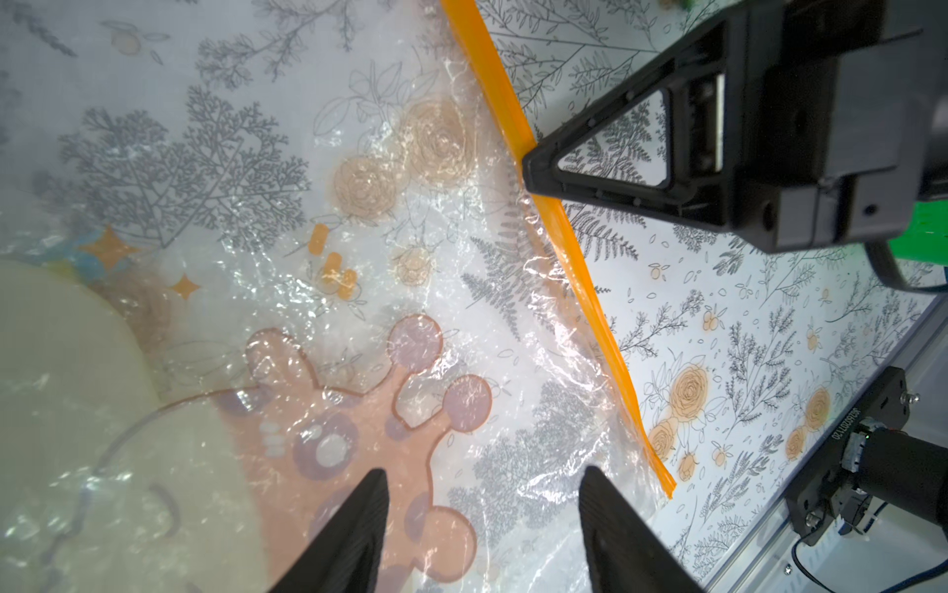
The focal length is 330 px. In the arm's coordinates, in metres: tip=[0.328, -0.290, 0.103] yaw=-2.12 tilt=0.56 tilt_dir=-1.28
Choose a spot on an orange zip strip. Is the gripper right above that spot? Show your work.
Orange zip strip: pixel (469, 29)
Where the gripper would land: (417, 389)
Offset right in the picture: about 0.024 m
Offset up in the picture: about 0.165 m
Picture right, in the arm's axes = (cos(yaw), sin(yaw)) = (cos(-2.12), sin(-2.12)) = (-0.522, -0.853)
Picture up, in the arm's axes = (-sin(yaw), cos(yaw)) = (0.853, -0.522)
Move = offset right * picture right + offset up * picture up = 0.024 * (-0.522, -0.853) + 0.165 * (0.853, -0.522) = (0.128, -0.107) m
Target = tip + move = (0.328, -0.290) + (0.128, -0.107) = (0.456, -0.397) m
Distance to move = sqrt(0.128^2 + (-0.107)^2) = 0.167 m
Lined up (within 0.02 m)? 0.167 >= 0.02, so no
